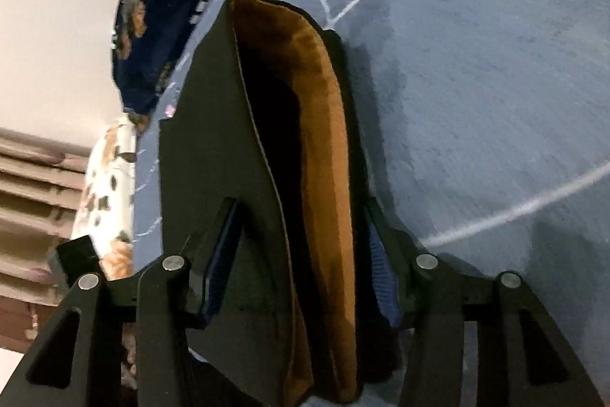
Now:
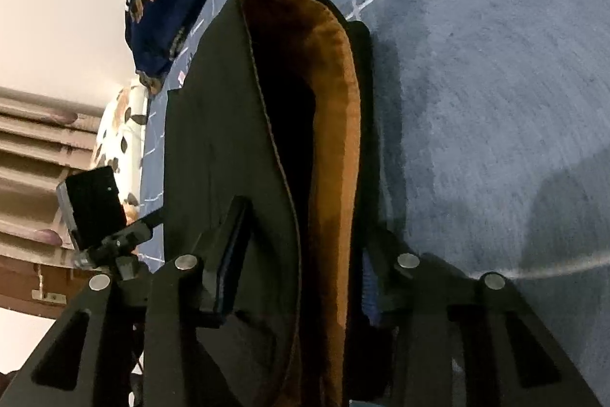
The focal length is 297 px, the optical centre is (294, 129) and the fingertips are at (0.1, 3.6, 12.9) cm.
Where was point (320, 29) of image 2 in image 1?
[298, 37]
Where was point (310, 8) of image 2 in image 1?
[288, 19]
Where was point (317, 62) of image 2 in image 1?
[297, 66]
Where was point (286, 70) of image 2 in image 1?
[270, 78]
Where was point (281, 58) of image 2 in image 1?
[267, 65]
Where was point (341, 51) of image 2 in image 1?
[318, 52]
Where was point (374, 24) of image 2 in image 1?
[346, 32]
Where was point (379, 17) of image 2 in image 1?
[350, 25]
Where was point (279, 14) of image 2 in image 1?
[262, 26]
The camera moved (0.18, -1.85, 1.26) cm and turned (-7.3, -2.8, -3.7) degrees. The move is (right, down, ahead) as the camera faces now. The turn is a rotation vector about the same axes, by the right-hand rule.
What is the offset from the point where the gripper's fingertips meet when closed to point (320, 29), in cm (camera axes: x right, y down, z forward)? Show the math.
In image 1: (298, 37)
Lens distortion: small
Corrected for the turn = (298, 37) rotated by (7.3, 2.8, 3.7) degrees = (321, -6)
Parallax in y = -6 − 29 = -35 px
Pixels from centre = -6 − 129 = -135 px
Depth = (focal length × move down − pixels from centre × move ahead) ÷ parallax = (297 × (-1.85) − (-135) × 1.26) ÷ (-35) = (-549.45 − (-170.1)) ÷ (-35) = -379.35 ÷ (-35) = 10.8 cm
Right of the camera ≈ 1.0 cm
Down from the camera ≈ -3.8 cm
From the fingertips = (right, down, depth) − fingertips = (1.0, -3.8, 10.8) − (0.1, 3.6, 12.9) = (0.9, -7.4, -2.1) cm
Would the fingertips close on that exact spot? no
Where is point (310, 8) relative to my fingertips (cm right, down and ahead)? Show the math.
In image 1: (288, 19)
Lens distortion: small
Corrected for the turn = (288, 19) rotated by (7.3, 2.8, 3.7) degrees = (311, -26)
Parallax in y = -26 − 8 = -34 px
Pixels from centre = -26 − 129 = -155 px
Depth = (focal length × move down − pixels from centre × move ahead) ÷ parallax = (297 × (-1.85) − (-155) × 1.26) ÷ (-34) = (-549.45 − (-195.3)) ÷ (-34) = -354.15 ÷ (-34) = 10.4 cm
Right of the camera ≈ 0.6 cm
Down from the camera ≈ -4.5 cm
From the fingertips = (right, down, depth) − fingertips = (0.6, -4.5, 10.4) − (0.1, 3.6, 12.9) = (0.5, -8.1, -2.5) cm
Would the fingertips close on that exact spot? no
